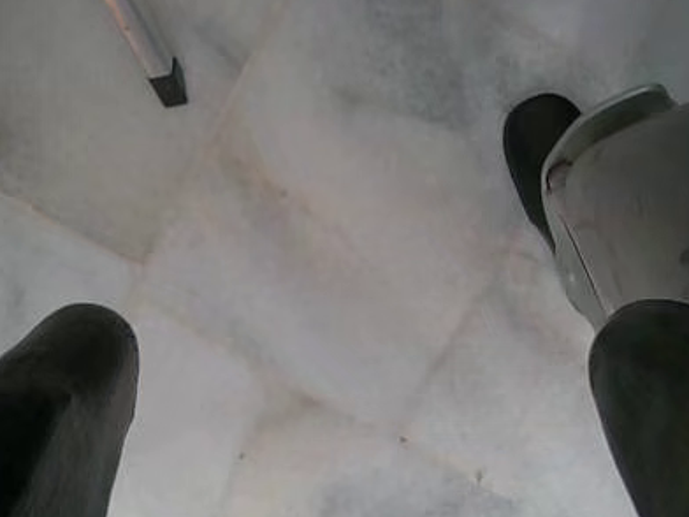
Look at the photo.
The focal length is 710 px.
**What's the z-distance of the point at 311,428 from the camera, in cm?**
62.4 cm.

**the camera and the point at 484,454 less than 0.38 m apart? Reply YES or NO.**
NO.

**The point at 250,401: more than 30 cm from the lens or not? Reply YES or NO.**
YES.

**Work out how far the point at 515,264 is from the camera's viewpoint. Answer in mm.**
590 mm.

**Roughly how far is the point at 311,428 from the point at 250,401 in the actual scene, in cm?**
6.0 cm.

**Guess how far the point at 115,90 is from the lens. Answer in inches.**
23.5 in.

